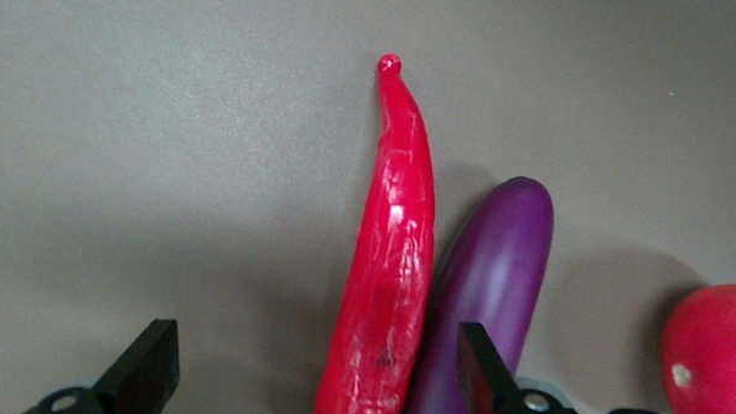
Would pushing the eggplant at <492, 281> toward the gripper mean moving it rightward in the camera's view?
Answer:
no
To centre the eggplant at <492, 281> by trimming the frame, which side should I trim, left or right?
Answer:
left
